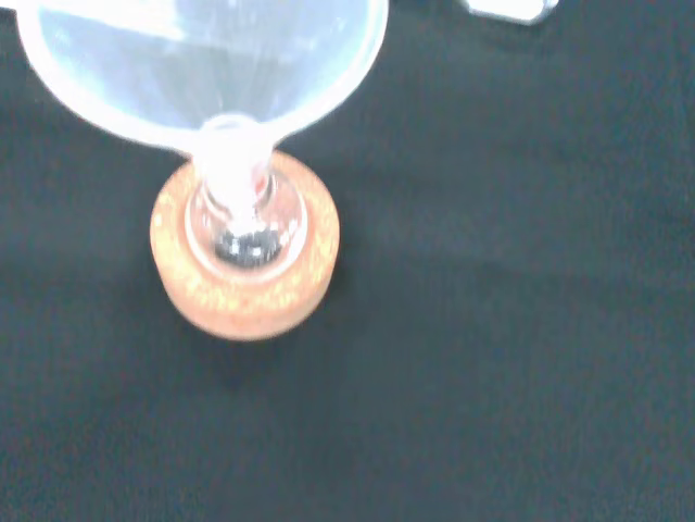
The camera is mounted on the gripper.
- Pick the farther one: pixel (382, 493) or pixel (33, 90).
Options: pixel (382, 493) | pixel (33, 90)
- pixel (33, 90)
- Pick the farther one: pixel (504, 485) or pixel (660, 94).
Options: pixel (660, 94) | pixel (504, 485)
- pixel (660, 94)
- What is the distance between pixel (401, 293) and pixel (390, 226), measured point to point?
Options: 0.096 m | 0.057 m | 0.021 m | 0.034 m
- 0.034 m
- depth from camera for pixel (51, 324)
Options: 1.324 m | 0.789 m | 0.471 m | 0.281 m
- 0.281 m
- the depth at pixel (390, 226)?
Options: 0.672 m | 0.154 m | 0.322 m | 0.074 m
- 0.322 m
- What's the distance from my viewpoint to pixel (401, 293)?
Options: 0.309 m | 0.033 m | 0.147 m | 0.070 m
- 0.309 m
- How far is pixel (51, 324) to pixel (660, 94)?
Options: 0.340 m | 0.176 m
- 0.340 m
- How far from pixel (382, 493) is pixel (33, 90)?
Options: 0.248 m | 0.130 m | 0.068 m | 0.036 m
- 0.248 m
